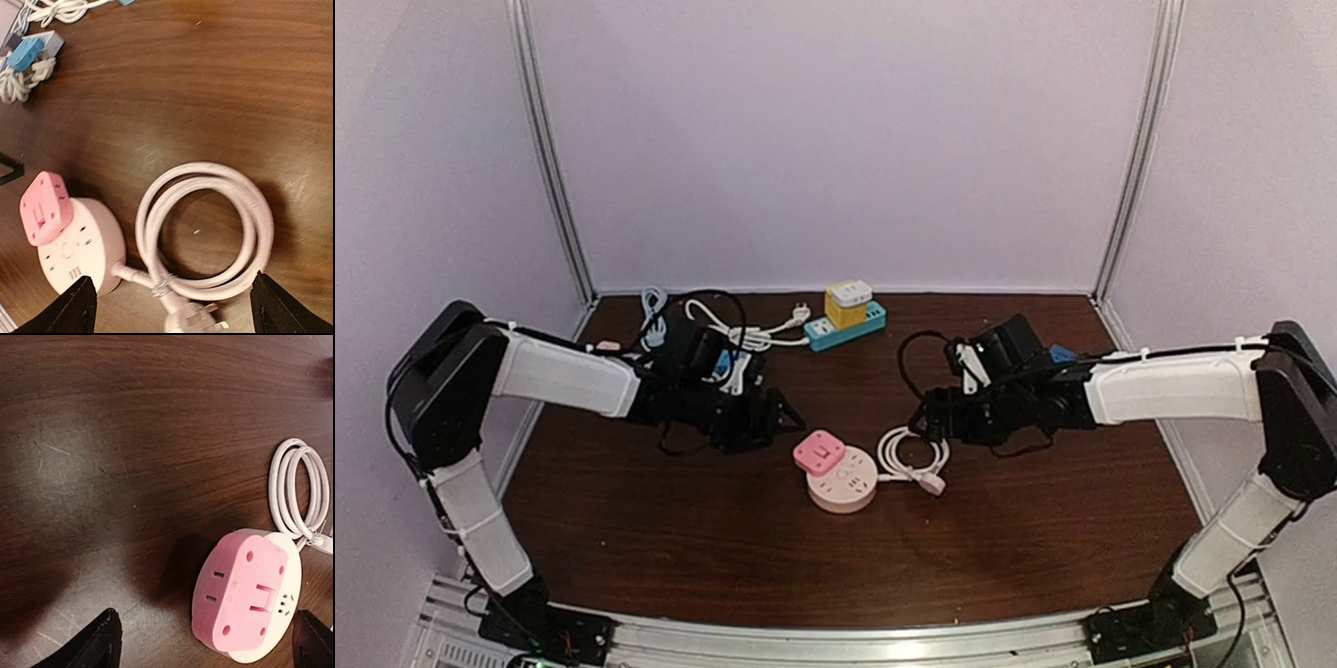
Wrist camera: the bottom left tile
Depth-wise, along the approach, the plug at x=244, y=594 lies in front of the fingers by 2.9 centimeters.
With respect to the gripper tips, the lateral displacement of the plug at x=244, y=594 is 1.9 centimeters to the right.
